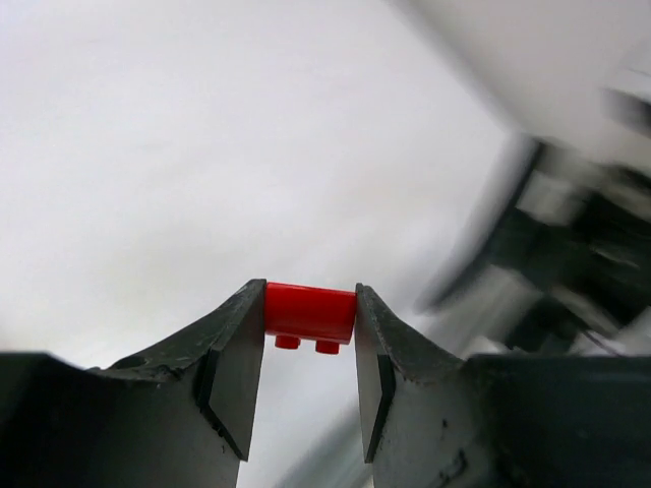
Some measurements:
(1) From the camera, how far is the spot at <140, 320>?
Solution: about 0.399 m
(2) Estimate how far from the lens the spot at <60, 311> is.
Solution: about 0.380 m
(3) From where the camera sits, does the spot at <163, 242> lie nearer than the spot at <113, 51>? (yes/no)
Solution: yes
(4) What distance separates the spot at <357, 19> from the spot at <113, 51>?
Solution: about 0.386 m
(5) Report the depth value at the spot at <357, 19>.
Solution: about 0.665 m
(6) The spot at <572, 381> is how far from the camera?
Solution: about 0.032 m
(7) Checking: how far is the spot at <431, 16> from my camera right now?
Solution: about 0.733 m
